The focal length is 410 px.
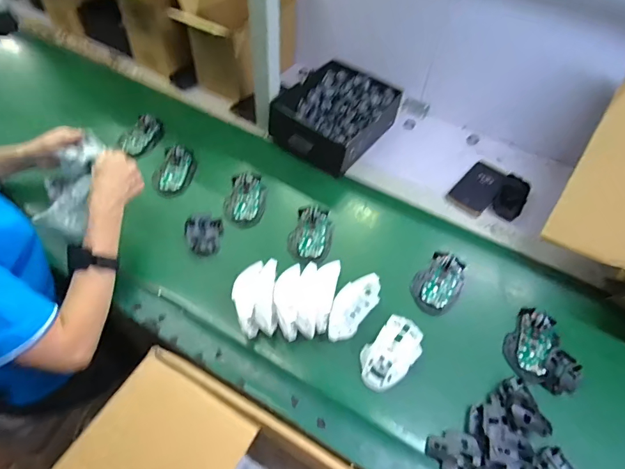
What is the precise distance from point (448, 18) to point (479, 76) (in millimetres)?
138

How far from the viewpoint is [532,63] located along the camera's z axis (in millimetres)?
824

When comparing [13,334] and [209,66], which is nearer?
[13,334]

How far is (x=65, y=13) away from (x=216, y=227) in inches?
28.66

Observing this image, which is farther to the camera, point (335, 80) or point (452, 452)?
point (335, 80)

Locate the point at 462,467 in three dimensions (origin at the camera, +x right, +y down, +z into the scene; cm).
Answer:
(19.0, 29.5, 52.0)

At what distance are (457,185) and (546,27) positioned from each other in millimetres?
335

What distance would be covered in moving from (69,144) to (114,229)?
221 mm

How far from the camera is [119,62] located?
1004 millimetres

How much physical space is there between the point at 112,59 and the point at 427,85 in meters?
0.763

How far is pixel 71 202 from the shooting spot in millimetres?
629

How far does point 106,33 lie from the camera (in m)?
0.994

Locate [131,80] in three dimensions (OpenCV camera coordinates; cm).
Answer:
(-44.2, -37.6, 100.2)

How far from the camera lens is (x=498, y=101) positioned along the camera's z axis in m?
0.888

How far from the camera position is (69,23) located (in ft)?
3.312

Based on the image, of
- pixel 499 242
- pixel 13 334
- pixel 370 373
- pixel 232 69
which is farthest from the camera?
pixel 232 69

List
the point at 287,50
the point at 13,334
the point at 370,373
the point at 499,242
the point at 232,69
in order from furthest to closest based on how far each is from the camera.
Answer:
the point at 287,50 → the point at 232,69 → the point at 499,242 → the point at 370,373 → the point at 13,334

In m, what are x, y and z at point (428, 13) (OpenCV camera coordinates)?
(0.241, -0.460, 0.854)

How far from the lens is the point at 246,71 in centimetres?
85.7

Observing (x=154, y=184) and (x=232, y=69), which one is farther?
(x=232, y=69)

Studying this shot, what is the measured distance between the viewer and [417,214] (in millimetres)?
770

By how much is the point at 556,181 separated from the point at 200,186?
72.1cm

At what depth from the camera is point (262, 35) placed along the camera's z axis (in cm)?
70.5
